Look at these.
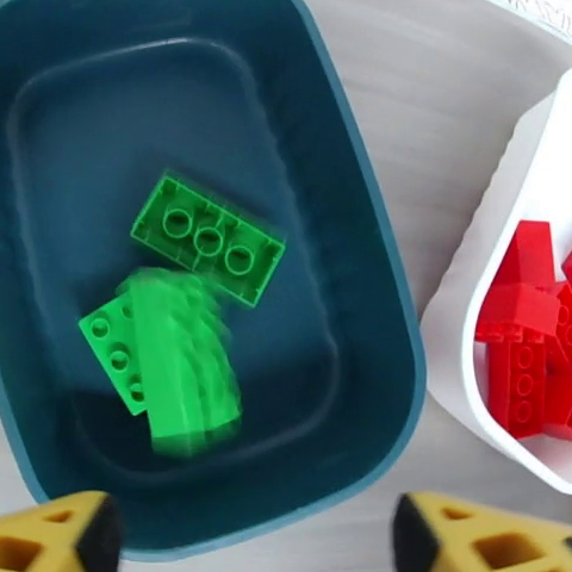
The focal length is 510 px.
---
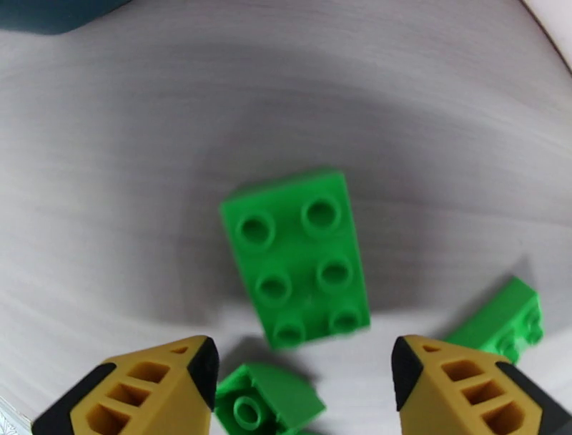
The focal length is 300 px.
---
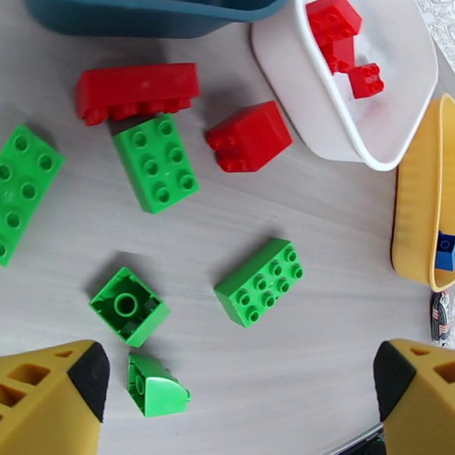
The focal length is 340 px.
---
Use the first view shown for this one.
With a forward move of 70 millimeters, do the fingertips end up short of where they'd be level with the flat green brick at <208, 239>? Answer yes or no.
Yes
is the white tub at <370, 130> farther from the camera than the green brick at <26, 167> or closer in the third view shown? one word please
farther
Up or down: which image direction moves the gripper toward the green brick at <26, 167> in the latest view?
up
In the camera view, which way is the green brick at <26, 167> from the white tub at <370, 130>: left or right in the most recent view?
left
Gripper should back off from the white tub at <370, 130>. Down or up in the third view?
down
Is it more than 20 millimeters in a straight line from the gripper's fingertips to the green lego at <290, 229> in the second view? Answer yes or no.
Yes
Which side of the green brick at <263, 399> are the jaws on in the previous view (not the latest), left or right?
right
